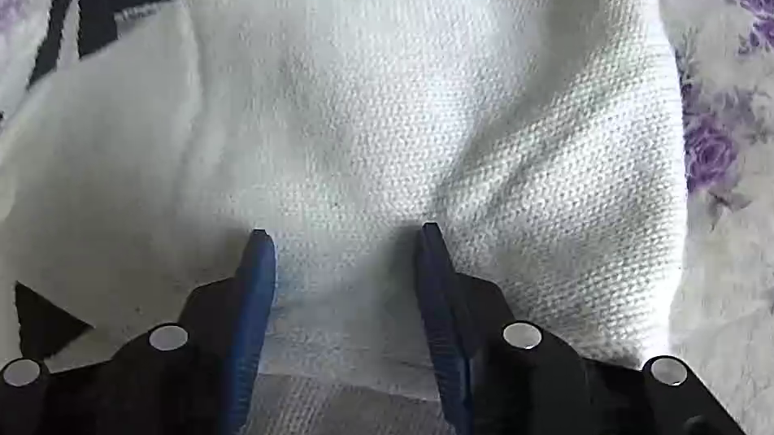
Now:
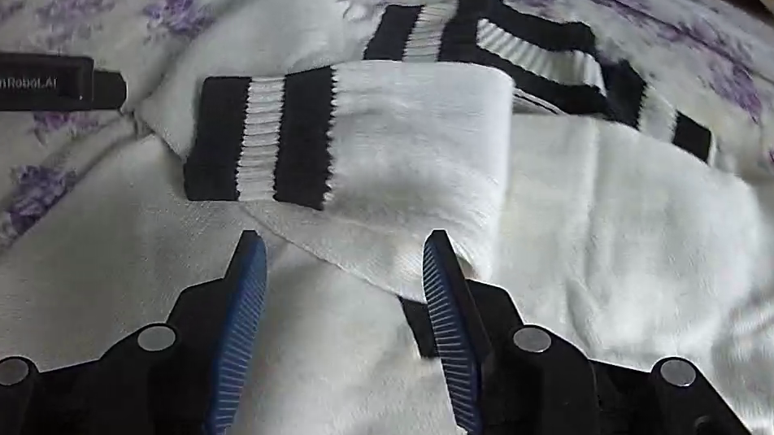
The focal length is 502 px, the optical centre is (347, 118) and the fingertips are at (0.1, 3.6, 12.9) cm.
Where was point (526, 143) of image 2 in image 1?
[131, 70]
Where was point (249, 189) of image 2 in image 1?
out of view
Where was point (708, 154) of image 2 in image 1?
out of view
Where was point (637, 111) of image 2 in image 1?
out of view
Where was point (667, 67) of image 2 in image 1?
out of view
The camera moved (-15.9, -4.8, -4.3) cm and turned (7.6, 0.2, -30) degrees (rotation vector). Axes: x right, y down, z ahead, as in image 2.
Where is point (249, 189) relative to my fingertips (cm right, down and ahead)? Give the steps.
Same point in image 1: out of view, so can't triangulate
Depth ≈ 20.3 cm
Right of the camera = (x - centre x) * depth / focal length = (249 - 347) * 20.3 / 502 = -4.0 cm
Down from the camera = (y - centre y) * depth / focal length = (189 - 118) * 20.3 / 502 = 2.9 cm
Offset = (right, down, depth) - fingertips = (-4.0, 2.9, 20.3) - (0.1, 3.6, 12.9) = (-4.1, -0.7, 7.4) cm
Between the fingers? no
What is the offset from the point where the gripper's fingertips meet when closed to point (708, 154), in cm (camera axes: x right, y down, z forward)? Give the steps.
Same point in image 1: out of view, so can't triangulate
Depth ≈ 22.2 cm
Right of the camera ≈ 19.8 cm
Down from the camera ≈ 1.9 cm
Offset = (right, down, depth) - fingertips = (19.8, 1.9, 22.2) - (0.1, 3.6, 12.9) = (19.7, -1.7, 9.3) cm
Between the fingers? no
